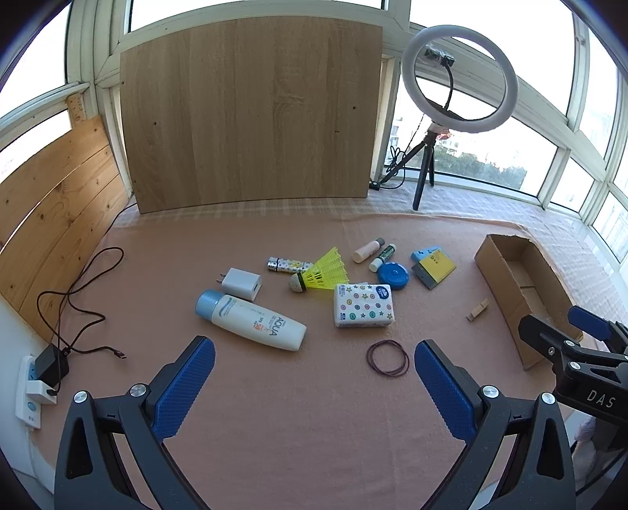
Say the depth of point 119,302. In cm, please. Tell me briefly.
The camera is separated from point 119,302 by 29.8 cm.
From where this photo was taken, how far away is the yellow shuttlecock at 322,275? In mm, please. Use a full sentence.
From the lens, the yellow shuttlecock at 322,275 is about 330 mm away.
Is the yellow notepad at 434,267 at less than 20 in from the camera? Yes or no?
yes
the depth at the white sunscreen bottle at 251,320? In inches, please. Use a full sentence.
The z-distance from the camera to the white sunscreen bottle at 251,320 is 11.1 in.
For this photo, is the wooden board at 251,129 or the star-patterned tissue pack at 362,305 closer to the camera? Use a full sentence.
Between the wooden board at 251,129 and the star-patterned tissue pack at 362,305, the one closer to the camera is the star-patterned tissue pack.
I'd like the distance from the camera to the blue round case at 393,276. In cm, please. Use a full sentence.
The blue round case at 393,276 is at a depth of 36.3 cm.
